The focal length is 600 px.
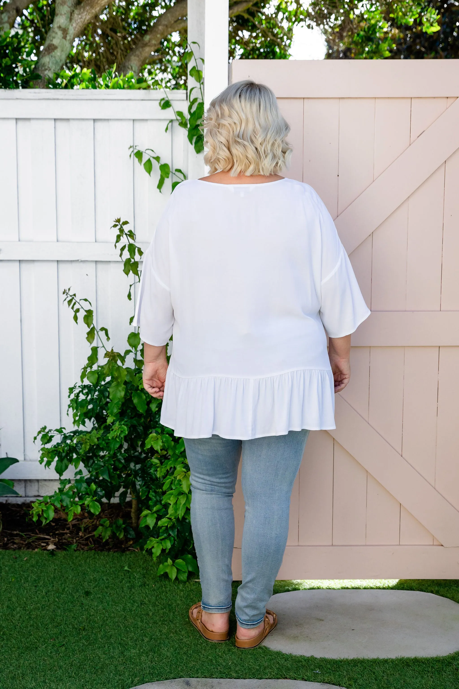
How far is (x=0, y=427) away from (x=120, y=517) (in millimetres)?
734

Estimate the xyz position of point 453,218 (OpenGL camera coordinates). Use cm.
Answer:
(81, 46, -219)

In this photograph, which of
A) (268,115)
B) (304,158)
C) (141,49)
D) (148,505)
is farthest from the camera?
(141,49)

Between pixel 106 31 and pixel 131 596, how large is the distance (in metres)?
5.17

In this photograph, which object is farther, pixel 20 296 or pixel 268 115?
pixel 20 296

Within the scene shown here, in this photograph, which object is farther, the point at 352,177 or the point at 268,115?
the point at 352,177

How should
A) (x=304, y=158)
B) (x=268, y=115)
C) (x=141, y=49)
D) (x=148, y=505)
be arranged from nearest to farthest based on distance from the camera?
(x=268, y=115) → (x=304, y=158) → (x=148, y=505) → (x=141, y=49)

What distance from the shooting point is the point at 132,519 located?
8.94ft

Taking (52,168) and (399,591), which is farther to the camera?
(52,168)

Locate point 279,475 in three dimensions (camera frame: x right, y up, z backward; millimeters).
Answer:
(146, -382, -1761)

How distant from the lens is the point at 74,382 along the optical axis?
9.66 feet

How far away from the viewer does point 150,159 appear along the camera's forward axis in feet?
9.21

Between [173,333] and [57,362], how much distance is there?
1276 mm

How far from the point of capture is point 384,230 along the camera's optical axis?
219 cm

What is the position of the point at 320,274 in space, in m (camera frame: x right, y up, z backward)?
(0.25, 0.19, -1.68)

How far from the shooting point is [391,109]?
6.99 feet

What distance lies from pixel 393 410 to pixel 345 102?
1.13 meters

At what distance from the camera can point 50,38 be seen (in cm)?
426

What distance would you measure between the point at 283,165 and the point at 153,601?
1581mm

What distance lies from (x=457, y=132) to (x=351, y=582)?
1739mm

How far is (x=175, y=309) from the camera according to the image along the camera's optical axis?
174 centimetres

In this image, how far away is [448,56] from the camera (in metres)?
5.87

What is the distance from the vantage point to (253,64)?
210 cm
